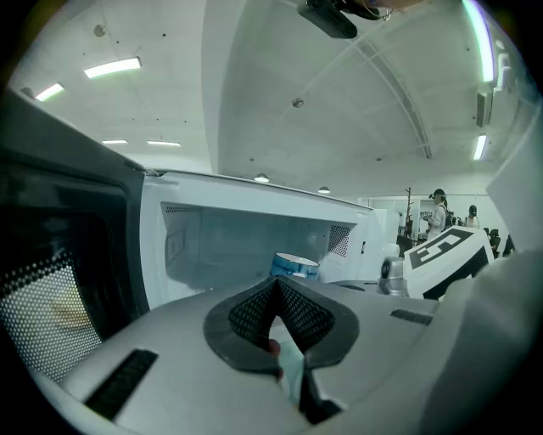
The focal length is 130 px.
Operator: What's the z-distance of the spot at pixel (293, 98) from the camera? Give it in centimeters. Leave out the unit.
Robot: 210
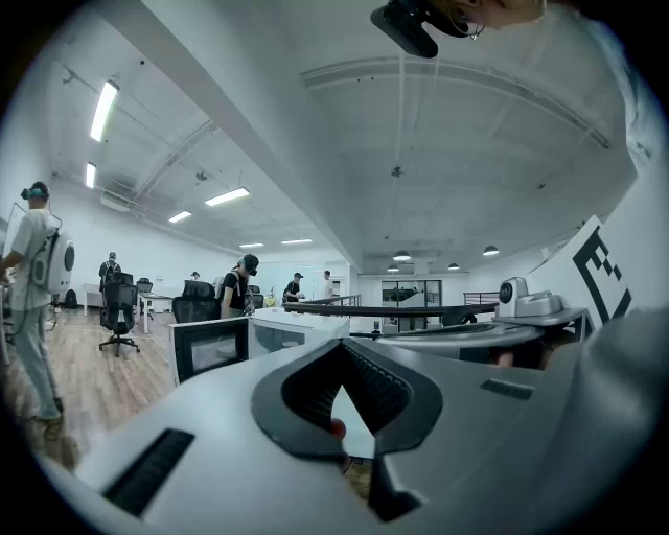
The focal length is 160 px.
Operator: What's the z-distance of the spot at pixel (362, 284) from the camera? Give it in centimeters. Leave out the unit.
Robot: 646
